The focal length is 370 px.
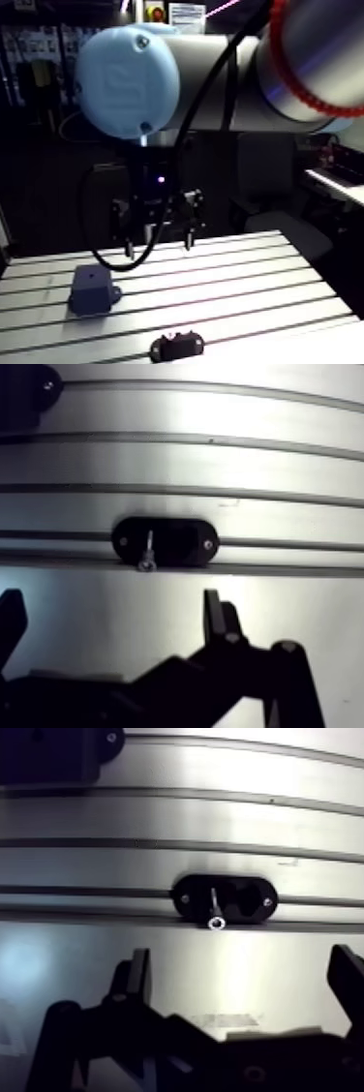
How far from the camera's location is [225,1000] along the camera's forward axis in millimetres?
408

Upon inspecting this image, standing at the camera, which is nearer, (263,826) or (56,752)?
(56,752)

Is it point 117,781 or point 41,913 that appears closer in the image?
point 117,781

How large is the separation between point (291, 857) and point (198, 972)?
153 millimetres

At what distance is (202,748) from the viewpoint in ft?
1.035

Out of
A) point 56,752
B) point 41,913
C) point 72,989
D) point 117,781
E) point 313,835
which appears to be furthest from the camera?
point 72,989

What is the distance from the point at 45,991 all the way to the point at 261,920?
0.819 ft

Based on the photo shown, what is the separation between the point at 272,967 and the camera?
15.39 inches

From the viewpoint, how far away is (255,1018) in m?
0.418

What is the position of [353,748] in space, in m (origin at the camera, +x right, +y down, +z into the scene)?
(0.169, -0.159, 0.314)

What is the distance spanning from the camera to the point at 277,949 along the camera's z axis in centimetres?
38.2

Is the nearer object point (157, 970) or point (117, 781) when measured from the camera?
point (117, 781)

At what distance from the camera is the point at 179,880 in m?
0.362

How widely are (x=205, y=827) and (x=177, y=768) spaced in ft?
0.202

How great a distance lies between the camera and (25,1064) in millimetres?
438

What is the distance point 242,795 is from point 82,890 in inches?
7.23

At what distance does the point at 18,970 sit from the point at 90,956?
0.290 ft

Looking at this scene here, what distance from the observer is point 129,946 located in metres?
0.376

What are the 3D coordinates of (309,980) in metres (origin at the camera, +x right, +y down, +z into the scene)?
(0.144, 0.079, 0.398)

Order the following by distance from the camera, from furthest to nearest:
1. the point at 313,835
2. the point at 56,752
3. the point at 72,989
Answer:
the point at 72,989 → the point at 313,835 → the point at 56,752

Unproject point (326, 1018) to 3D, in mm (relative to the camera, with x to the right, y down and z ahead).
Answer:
(178, 133, 420)

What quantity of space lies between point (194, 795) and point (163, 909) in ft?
0.384

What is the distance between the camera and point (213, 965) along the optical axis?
0.389 m
